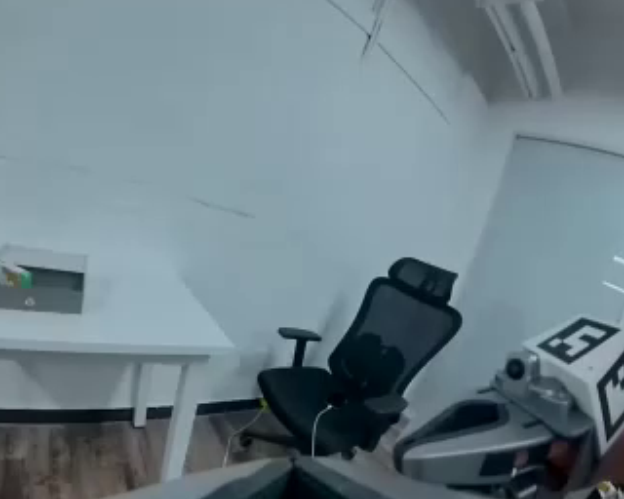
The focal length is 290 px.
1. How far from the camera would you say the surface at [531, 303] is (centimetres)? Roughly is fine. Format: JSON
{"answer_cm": 157}
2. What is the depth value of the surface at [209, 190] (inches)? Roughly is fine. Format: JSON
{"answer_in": 42}
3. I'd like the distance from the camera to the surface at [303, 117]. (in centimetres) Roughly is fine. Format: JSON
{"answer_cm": 122}
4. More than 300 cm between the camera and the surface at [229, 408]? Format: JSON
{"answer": false}
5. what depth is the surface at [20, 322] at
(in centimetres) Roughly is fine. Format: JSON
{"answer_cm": 39}
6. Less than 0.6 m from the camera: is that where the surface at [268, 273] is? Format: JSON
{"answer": false}
